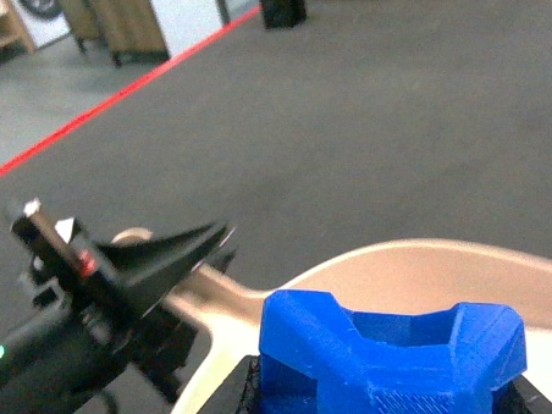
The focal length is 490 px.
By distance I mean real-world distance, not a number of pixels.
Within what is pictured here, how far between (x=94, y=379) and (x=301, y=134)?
58.7 cm

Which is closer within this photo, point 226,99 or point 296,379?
point 296,379

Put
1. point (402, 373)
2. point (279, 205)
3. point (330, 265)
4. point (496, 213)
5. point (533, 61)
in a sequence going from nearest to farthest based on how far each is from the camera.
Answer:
point (402, 373)
point (330, 265)
point (496, 213)
point (279, 205)
point (533, 61)

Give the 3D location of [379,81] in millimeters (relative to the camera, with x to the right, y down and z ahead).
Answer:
(186, -226, 879)

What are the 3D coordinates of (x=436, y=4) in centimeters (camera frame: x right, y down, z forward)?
(37.2, -46.9, 112.7)

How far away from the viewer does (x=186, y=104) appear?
966 mm

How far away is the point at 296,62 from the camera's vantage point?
1021 millimetres

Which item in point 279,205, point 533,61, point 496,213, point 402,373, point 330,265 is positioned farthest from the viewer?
point 533,61

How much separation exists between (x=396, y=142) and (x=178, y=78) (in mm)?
555

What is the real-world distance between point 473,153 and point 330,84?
340mm

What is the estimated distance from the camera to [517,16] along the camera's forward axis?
980mm

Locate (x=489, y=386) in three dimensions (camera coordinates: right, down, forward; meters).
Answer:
(0.033, 0.028, 0.070)

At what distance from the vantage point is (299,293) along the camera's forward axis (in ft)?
0.294

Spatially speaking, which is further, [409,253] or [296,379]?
[409,253]

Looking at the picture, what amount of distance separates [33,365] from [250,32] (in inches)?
43.90

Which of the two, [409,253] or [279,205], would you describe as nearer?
[409,253]

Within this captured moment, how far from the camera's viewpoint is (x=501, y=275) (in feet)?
0.795

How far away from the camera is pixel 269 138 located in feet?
2.619

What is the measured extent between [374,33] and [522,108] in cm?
44.4

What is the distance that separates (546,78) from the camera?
0.764 metres

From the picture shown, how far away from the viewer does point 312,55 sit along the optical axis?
1.034 m

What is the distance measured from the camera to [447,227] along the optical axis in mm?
549

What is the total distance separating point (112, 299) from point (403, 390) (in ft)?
0.677
